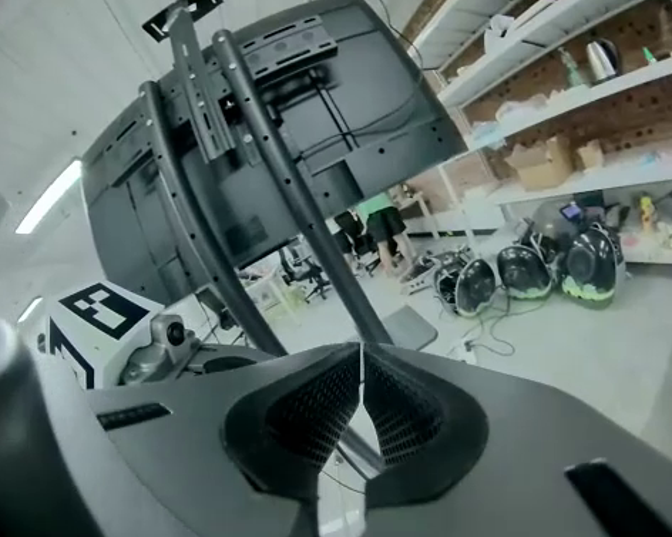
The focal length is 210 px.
- For this image, is the screen at pixel (286, 127) less than 40 inches away from the camera? (Y/N)
= Y
- For this image, is the spot at (544, 291) less than 16 inches away from the camera? (Y/N)
= N
- For this image, is the spot at (284, 324) less than 73 inches away from the camera? (Y/N)
= N
